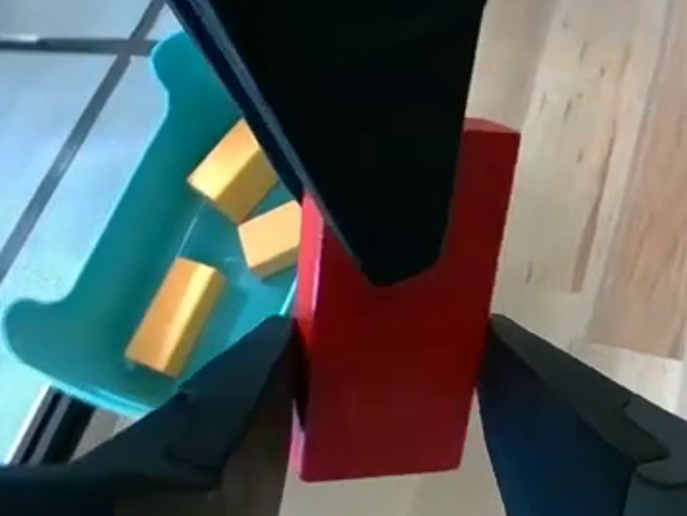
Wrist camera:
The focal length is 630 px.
Depth order question: does the red block at (391, 320) come after the spot at pixel (25, 72) going away from the camera? True or false?
False
Not the pixel distance, the real one: how far is the spot at pixel (345, 335) from the red block at (391, 320) (centimetres)?
Around 0.7 cm
Looking at this photo, what's the depth of the spot at pixel (545, 301) (centimetres)?
Around 29.8 cm
How much distance separates the camera from the spot at pixel (89, 141) (centimetres)?
Around 190.6 cm
How much farther away does the spot at pixel (99, 154) sit than the spot at pixel (137, 384) (centimetres)?
Around 152.7 cm
Determine the distance from the spot at pixel (137, 384) to the spot at pixel (545, 301). Measure in centimetres.
Around 21.4 cm
Tell me the distance between the camera and the spot at pixel (661, 382). Measure in centimetres.
Around 26.3 cm
